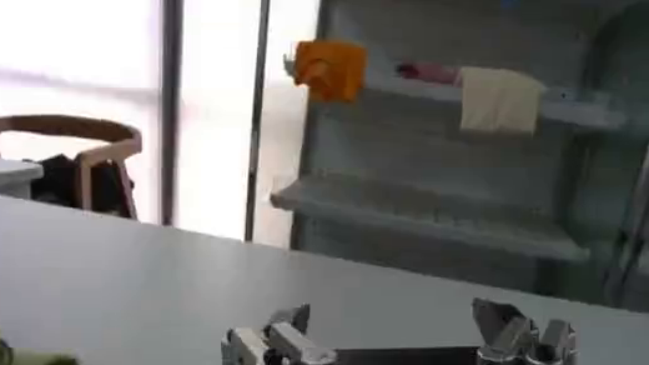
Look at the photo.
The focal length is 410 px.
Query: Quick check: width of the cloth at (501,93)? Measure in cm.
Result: About 19.6 centimetres.
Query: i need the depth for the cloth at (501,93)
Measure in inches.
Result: About 41.4 inches.
